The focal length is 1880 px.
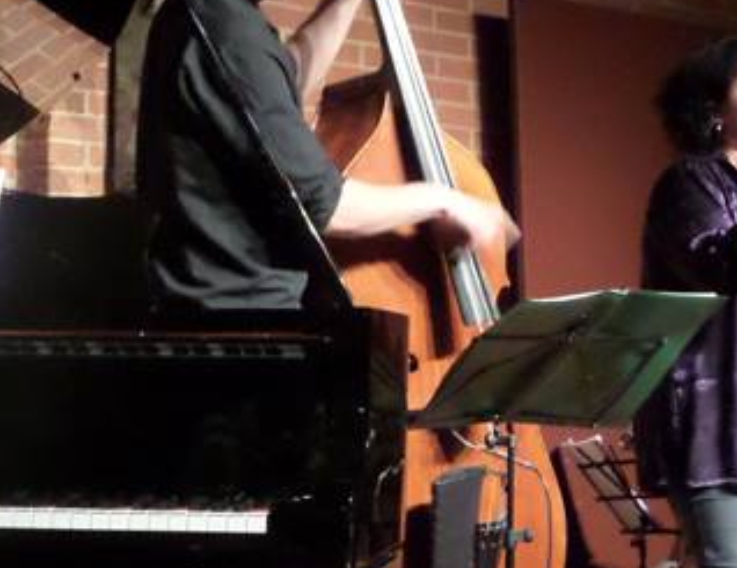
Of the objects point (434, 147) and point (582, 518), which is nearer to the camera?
point (434, 147)

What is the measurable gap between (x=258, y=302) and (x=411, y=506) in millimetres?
725

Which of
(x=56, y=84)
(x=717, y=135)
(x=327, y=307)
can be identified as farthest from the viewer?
(x=717, y=135)

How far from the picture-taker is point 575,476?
5967 mm

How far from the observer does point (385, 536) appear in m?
2.85

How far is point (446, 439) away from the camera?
3789 mm

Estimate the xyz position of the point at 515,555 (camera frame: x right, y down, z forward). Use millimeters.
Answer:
(309, 570, 3960)

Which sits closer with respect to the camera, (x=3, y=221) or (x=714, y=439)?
(x=3, y=221)

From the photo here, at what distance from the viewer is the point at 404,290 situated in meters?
3.76

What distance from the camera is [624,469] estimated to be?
219 inches

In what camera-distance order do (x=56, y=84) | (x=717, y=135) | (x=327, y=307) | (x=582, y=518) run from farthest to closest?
(x=582, y=518)
(x=717, y=135)
(x=56, y=84)
(x=327, y=307)

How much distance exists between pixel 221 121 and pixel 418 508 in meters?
0.96

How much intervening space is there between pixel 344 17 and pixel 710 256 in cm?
105

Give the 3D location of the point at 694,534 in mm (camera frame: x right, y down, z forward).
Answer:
(674, 519, 3928)

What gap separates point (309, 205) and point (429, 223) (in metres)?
0.56

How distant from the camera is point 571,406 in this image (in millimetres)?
3294

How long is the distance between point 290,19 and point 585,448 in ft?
4.87

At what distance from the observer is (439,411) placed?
10.4ft

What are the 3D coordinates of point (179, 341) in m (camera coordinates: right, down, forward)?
(-0.28, 0.09, 2.80)

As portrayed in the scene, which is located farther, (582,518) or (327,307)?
(582,518)

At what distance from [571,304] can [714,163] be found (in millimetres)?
1047

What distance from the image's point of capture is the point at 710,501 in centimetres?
389

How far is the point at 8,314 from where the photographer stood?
2904 millimetres
